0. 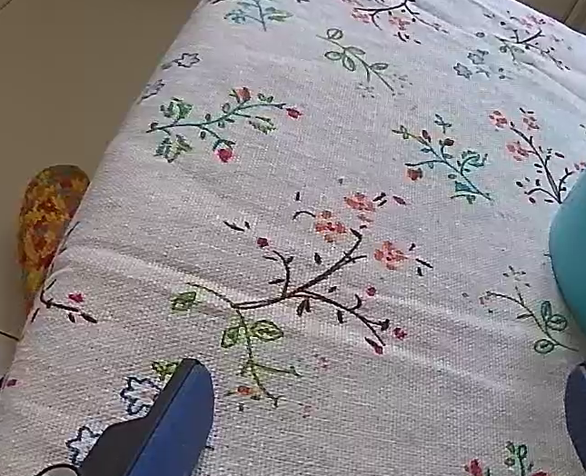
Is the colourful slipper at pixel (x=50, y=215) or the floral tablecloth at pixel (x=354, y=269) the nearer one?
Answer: The floral tablecloth.
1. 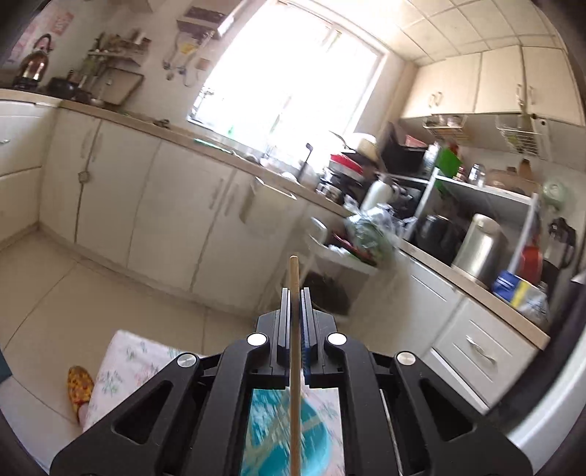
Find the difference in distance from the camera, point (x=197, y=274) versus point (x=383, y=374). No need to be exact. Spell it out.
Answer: Thirty-eight inches.
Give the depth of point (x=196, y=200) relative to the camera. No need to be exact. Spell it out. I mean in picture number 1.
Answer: Thirty-six inches.
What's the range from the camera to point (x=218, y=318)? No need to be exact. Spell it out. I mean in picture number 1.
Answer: Forty-four inches.
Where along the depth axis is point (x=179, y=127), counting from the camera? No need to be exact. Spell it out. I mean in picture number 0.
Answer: Seven inches.
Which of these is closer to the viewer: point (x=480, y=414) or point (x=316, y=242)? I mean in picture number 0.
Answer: Point (x=480, y=414).
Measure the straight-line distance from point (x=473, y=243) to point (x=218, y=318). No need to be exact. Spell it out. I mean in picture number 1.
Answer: Fifty-one inches.
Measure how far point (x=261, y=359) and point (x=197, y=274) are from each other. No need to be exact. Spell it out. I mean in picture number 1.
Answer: Forty-two inches.
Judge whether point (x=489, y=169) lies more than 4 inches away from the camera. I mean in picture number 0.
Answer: Yep.
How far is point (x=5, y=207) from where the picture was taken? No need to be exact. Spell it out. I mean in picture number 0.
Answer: Twenty-five inches.
